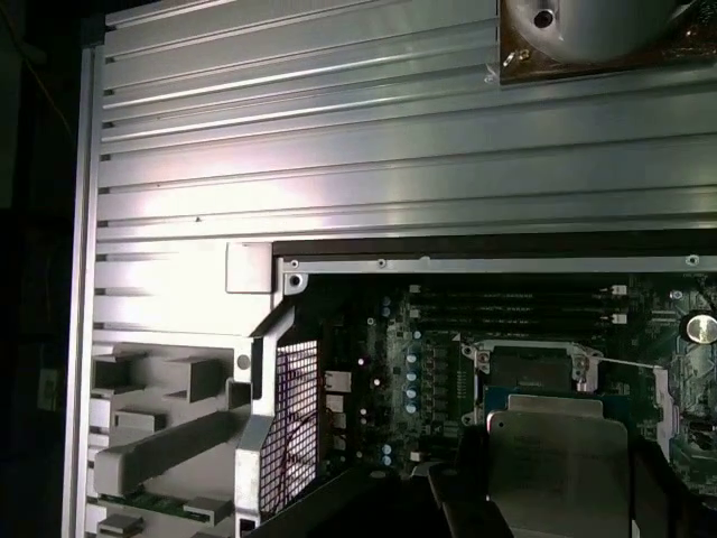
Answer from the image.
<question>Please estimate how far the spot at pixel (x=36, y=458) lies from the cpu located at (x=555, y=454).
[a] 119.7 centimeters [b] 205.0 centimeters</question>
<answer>b</answer>
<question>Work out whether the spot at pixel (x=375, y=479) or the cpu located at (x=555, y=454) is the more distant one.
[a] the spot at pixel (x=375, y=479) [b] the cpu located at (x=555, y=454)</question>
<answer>b</answer>
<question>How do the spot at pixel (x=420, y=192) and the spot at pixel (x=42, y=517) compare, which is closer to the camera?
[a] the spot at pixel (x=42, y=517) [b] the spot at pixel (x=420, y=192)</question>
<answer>b</answer>
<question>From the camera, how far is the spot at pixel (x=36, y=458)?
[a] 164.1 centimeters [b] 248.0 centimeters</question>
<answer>a</answer>
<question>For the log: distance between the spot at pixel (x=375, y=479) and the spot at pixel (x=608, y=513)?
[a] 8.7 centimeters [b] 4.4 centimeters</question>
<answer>a</answer>
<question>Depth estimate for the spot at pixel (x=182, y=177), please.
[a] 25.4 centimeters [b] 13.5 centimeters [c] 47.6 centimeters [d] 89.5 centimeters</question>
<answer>c</answer>
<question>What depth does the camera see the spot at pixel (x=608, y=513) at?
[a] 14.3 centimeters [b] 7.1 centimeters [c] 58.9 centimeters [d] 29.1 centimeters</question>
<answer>a</answer>
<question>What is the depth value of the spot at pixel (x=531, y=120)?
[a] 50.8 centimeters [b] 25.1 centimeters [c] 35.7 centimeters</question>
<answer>c</answer>
